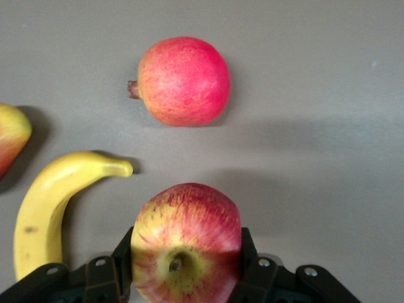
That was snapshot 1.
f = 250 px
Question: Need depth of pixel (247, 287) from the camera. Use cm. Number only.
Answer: 8.9

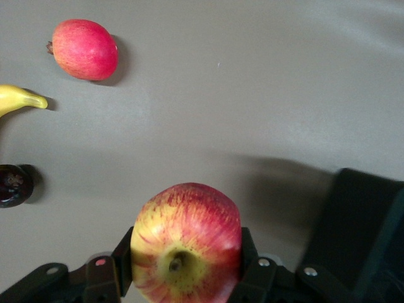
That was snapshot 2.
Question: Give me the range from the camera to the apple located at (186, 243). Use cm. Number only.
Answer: 12.3

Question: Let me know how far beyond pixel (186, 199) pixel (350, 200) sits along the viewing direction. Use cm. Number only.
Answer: 19.4

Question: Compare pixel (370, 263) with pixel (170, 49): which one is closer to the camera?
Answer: pixel (370, 263)

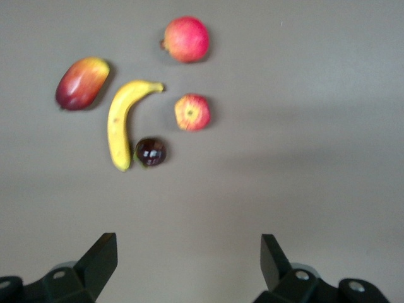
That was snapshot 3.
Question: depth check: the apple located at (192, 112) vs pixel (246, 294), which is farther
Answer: pixel (246, 294)

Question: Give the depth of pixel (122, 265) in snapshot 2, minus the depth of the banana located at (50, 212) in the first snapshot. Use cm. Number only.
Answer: -10.8

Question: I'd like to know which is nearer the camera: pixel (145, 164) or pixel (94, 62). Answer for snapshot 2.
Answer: pixel (94, 62)

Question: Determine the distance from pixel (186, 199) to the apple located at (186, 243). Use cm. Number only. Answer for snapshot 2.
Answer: 2.2

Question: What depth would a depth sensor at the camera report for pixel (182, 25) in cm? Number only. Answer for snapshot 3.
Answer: 40.3

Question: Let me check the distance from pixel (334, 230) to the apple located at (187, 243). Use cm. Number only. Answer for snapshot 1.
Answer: 19.8

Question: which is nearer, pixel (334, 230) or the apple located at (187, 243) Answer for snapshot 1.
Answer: apple located at (187, 243)

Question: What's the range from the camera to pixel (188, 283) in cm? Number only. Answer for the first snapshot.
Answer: 12.4

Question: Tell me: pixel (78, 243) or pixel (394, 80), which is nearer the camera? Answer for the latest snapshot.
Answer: pixel (394, 80)

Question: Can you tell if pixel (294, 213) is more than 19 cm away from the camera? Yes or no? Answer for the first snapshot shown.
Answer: yes

